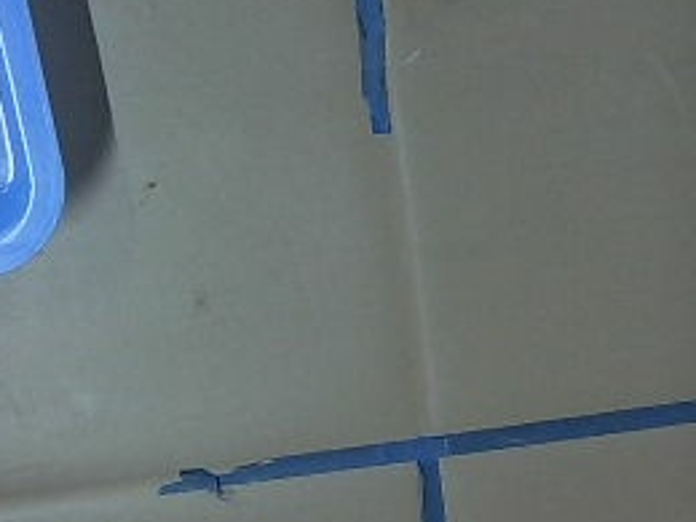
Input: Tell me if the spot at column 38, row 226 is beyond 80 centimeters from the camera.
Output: Nope.
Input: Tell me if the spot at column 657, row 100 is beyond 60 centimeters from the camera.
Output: Nope.
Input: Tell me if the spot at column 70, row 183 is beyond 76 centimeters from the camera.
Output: Nope.
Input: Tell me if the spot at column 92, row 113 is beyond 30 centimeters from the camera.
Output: Yep.
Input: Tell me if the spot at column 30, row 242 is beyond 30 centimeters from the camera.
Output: Yep.
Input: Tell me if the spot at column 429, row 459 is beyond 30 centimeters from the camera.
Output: Yep.
